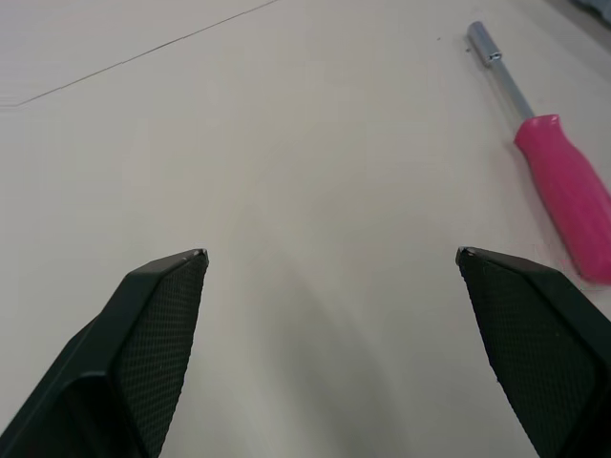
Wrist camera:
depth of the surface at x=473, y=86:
9 inches
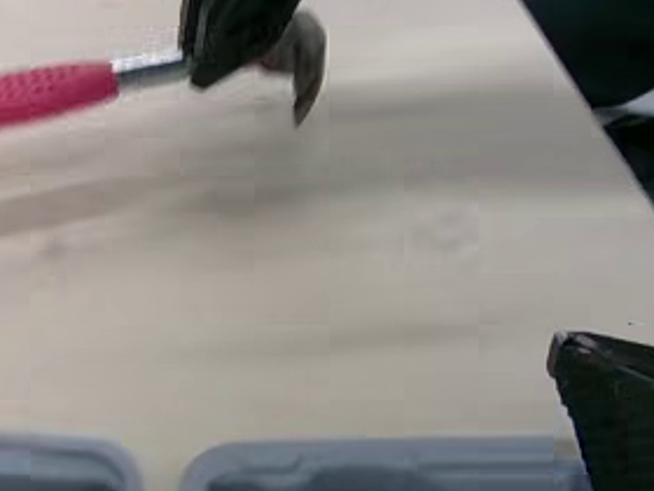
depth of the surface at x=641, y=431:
4 inches
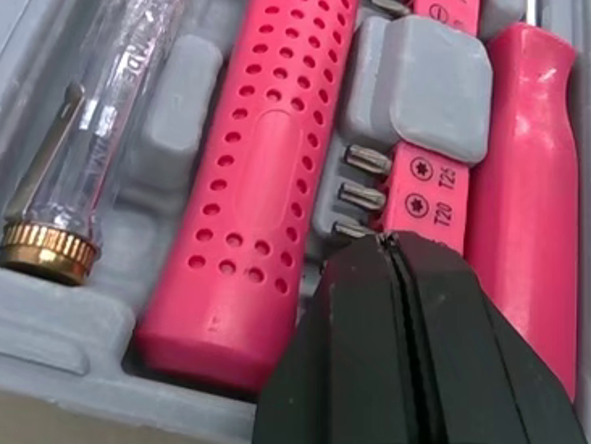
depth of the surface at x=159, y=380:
4 inches
